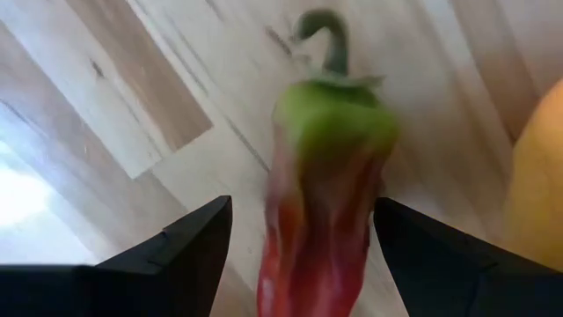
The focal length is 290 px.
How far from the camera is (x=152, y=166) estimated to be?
0.373 feet

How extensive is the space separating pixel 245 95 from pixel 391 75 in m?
0.051

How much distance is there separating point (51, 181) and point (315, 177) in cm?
11.2

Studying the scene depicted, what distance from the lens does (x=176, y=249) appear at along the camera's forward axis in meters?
0.064

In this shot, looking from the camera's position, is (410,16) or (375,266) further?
(375,266)

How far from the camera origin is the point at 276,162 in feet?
0.333

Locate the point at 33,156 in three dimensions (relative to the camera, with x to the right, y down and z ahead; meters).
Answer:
(-0.103, -0.002, 0.116)

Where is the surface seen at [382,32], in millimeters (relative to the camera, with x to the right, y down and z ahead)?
(32, -42, 93)

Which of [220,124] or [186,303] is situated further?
[220,124]

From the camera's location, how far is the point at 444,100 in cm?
9.7

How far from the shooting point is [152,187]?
0.379 ft

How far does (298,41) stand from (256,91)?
0.072ft

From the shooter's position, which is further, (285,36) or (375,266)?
(375,266)

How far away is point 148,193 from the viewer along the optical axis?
116 millimetres

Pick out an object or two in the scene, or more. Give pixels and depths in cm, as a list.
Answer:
- green cap [334, 123]: 8.6 cm
- pepper [318, 238]: 9.6 cm

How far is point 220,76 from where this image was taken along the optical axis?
101 mm

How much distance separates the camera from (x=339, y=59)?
0.315ft

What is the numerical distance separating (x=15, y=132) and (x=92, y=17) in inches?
2.32
